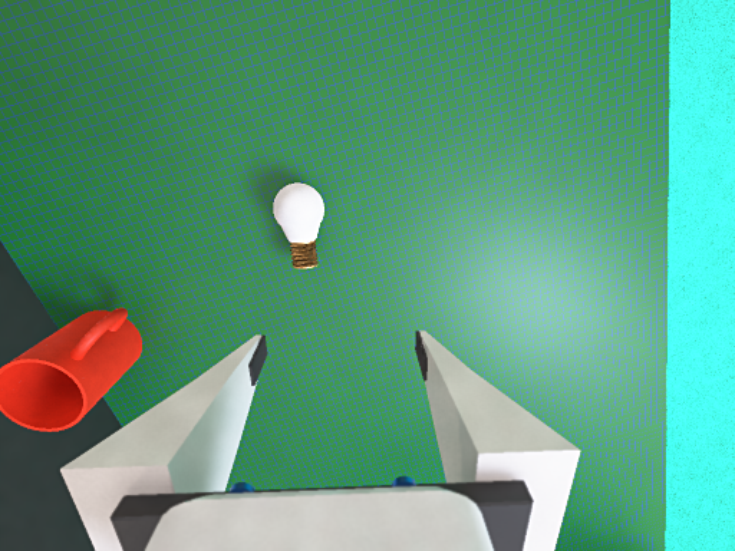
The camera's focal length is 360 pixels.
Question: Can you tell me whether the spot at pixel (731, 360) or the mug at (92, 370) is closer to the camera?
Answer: The mug at (92, 370).

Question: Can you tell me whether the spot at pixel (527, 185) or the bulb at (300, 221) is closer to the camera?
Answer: The bulb at (300, 221).

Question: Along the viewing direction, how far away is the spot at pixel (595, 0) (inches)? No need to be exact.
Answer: 13 in.

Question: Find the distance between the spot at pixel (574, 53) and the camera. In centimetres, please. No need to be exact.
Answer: 33 cm.

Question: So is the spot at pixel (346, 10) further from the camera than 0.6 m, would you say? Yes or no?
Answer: No.

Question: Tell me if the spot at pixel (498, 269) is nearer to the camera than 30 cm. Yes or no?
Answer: No.

